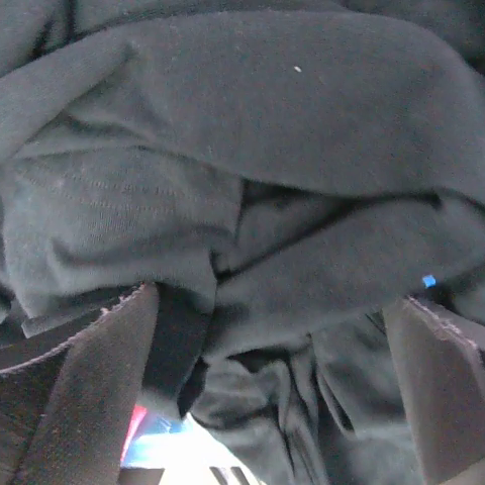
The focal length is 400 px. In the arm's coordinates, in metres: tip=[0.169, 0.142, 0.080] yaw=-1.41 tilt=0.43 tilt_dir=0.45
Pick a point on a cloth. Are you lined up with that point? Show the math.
Cloth: pixel (280, 161)
Going straight down, the gripper lands at: (273, 293)
Error right in the picture ≈ 0.005 m
Error up in the picture ≈ 0.055 m
Picture right, in the arm's axes = (cos(yaw), sin(yaw)) = (cos(-1.41), sin(-1.41)) = (0.160, -0.987)
Picture up, in the arm's axes = (-sin(yaw), cos(yaw)) = (0.987, 0.160)
Move = error right * picture right + error up * picture up = 0.005 * (0.160, -0.987) + 0.055 * (0.987, 0.160) = (0.055, 0.004) m
Goal = tip + move = (0.169, 0.142) + (0.055, 0.004) = (0.224, 0.146) m
Distance to move = sqrt(0.055^2 + 0.004^2) = 0.055 m
Lined up (within 0.02 m)? 0.055 >= 0.02, so no
